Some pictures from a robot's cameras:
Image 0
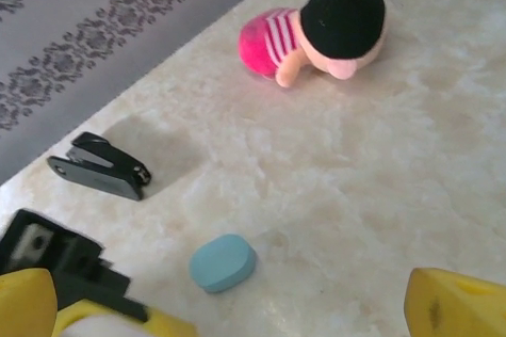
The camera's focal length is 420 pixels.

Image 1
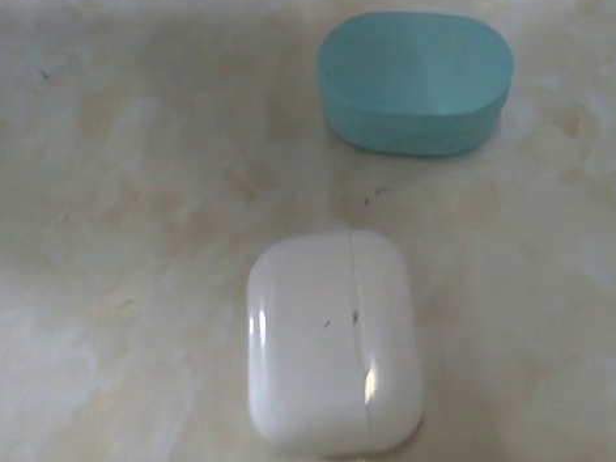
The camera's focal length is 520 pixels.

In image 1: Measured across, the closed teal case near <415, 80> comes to 5.6 cm.
